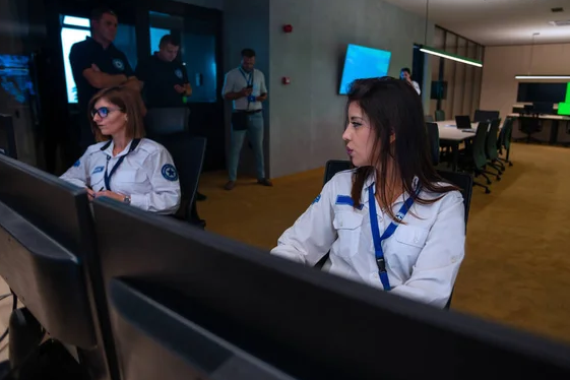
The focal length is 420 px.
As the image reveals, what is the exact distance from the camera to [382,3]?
723cm

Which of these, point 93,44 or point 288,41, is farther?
point 288,41

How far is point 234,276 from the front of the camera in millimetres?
376

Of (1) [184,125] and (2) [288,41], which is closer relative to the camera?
(1) [184,125]

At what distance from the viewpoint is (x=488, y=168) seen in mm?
6809

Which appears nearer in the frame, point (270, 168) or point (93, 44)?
point (93, 44)

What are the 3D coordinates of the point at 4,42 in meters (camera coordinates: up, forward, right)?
(1.30, 3.76, -2.46)

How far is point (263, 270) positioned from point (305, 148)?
5.92 metres

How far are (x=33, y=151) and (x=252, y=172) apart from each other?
8.54ft

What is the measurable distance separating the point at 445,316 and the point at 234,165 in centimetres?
485

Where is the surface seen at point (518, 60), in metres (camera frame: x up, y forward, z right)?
(3.75, 12.25, 6.76)

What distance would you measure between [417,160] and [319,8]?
533cm

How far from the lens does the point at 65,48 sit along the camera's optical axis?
4.16 m

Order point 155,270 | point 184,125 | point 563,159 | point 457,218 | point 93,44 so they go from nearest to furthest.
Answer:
point 155,270 < point 457,218 < point 184,125 < point 93,44 < point 563,159

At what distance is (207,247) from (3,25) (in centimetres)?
436

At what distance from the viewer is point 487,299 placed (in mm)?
2522

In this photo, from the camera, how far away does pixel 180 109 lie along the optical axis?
2.68 metres

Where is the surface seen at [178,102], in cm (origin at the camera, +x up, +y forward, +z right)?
(95, 462, -115)

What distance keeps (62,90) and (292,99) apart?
2787 millimetres

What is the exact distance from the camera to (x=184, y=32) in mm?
5342

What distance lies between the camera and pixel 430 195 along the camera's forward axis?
121cm

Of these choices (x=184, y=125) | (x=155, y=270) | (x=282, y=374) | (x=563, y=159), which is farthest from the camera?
(x=563, y=159)

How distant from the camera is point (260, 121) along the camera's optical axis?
5133 mm
